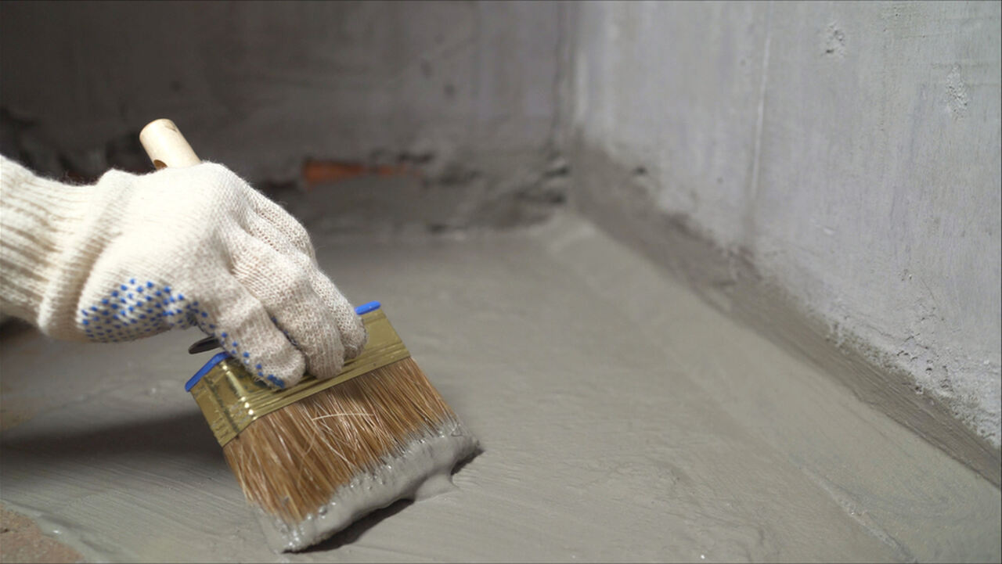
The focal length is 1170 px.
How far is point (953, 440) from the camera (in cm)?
56.7
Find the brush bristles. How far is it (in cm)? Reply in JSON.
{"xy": [333, 439], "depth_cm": 54.6}
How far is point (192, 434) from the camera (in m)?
0.621
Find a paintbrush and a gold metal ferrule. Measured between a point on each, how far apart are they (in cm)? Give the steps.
Paintbrush: at (326, 423), depth ≈ 54.9 cm
Gold metal ferrule: at (260, 400), depth ≈ 53.7 cm
Gap in the image plane ≈ 3.1 cm
Depth gap = 54.9 - 53.7 = 1.2 cm
Straight-line distance = √(gap in the image plane² + depth gap²) = √(3.1² + 1.2²) = 3.3 cm
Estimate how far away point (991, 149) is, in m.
0.524
